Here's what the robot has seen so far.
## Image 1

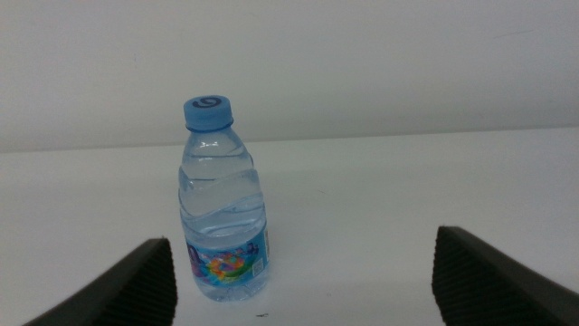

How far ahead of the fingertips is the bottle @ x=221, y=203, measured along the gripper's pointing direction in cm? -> 16.0 cm
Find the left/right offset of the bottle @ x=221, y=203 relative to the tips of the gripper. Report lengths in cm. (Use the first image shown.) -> 5.3 cm left
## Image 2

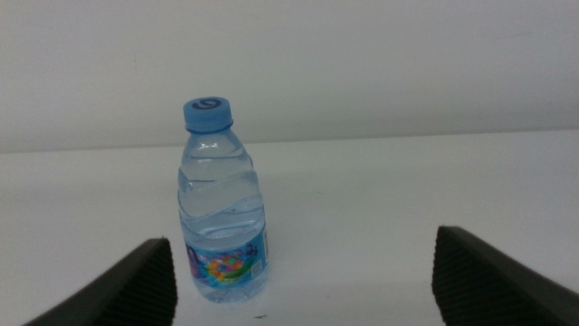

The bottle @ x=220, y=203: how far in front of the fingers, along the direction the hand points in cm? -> 16.0 cm
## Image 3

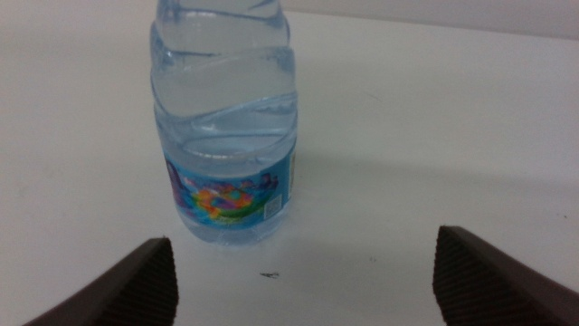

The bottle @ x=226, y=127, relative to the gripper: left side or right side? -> Left
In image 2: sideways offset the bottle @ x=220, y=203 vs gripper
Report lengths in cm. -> 5.5 cm left
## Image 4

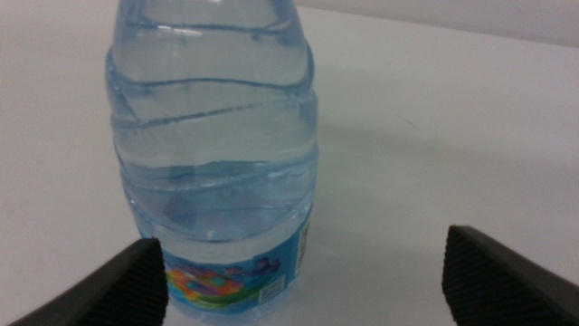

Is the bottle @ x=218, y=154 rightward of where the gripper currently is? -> Nope
